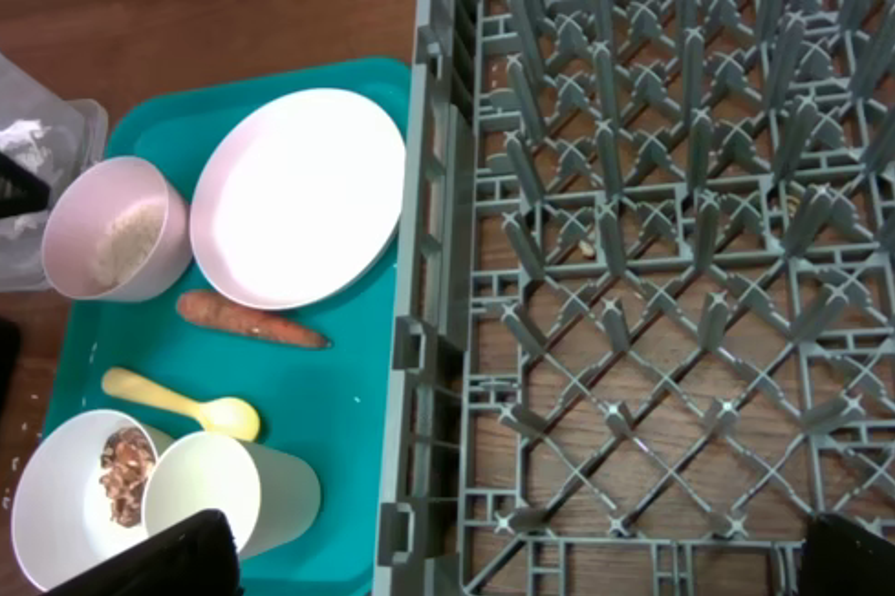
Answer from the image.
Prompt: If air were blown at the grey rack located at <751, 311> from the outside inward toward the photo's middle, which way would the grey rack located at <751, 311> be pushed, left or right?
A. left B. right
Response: A

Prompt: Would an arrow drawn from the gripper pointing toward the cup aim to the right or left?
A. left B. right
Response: A

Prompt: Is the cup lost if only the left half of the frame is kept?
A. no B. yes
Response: A

